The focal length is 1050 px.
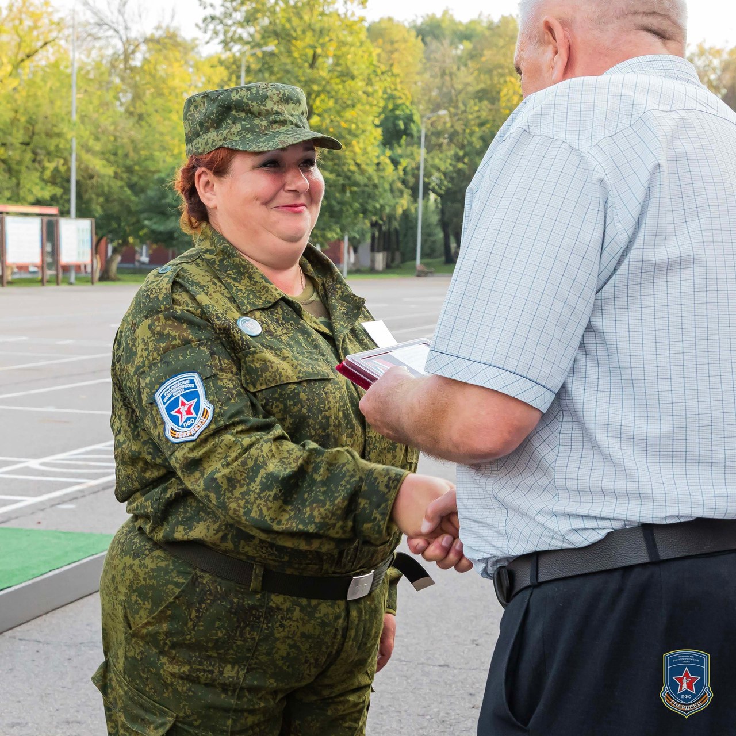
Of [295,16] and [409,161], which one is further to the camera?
[409,161]

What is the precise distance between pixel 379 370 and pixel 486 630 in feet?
10.4

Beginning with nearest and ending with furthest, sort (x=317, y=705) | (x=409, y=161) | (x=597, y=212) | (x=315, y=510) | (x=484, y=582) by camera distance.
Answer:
(x=597, y=212)
(x=315, y=510)
(x=317, y=705)
(x=484, y=582)
(x=409, y=161)

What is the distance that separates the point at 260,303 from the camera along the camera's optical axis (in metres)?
2.33

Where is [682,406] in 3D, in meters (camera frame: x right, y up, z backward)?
(0.49, -0.06, -1.63)

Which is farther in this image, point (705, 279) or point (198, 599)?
point (198, 599)

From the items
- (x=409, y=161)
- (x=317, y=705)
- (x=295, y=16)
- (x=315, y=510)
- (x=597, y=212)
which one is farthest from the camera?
(x=409, y=161)

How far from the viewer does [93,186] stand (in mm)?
43125

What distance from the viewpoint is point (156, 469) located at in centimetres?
223

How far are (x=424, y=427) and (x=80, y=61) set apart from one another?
1944 inches

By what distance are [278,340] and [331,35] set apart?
43940 mm

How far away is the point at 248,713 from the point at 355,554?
41 cm

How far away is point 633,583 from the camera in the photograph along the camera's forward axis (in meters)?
1.64

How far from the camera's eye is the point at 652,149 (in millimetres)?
1640

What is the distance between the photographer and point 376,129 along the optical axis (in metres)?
47.4

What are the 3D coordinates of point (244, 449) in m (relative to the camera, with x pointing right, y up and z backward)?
(-0.24, -0.16, -2.04)

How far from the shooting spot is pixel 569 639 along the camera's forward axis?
1683 millimetres

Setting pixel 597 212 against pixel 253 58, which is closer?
pixel 597 212

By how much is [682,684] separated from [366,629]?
0.90m

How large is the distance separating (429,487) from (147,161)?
149 ft

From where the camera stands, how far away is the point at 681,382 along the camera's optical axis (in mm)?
1632

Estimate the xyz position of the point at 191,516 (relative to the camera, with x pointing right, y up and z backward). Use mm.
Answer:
(-366, -307, -2176)

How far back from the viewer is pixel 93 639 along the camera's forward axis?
4.75 metres
